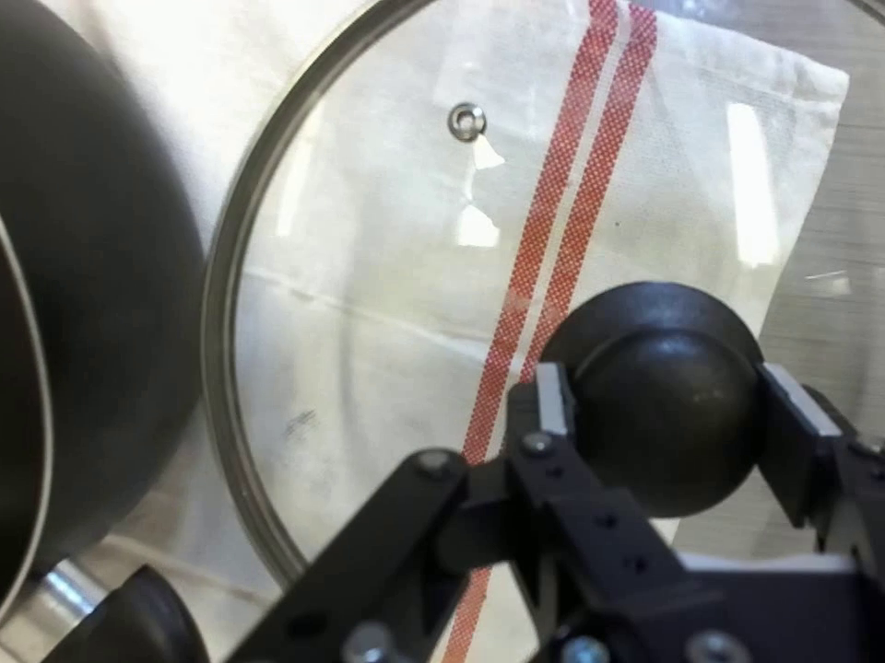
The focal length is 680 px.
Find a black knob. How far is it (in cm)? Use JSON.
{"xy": [655, 348], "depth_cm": 15.4}
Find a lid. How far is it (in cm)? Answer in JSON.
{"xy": [520, 155], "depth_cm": 25.0}
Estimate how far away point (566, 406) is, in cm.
14.3
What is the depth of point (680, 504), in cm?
15.6
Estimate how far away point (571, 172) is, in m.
0.251
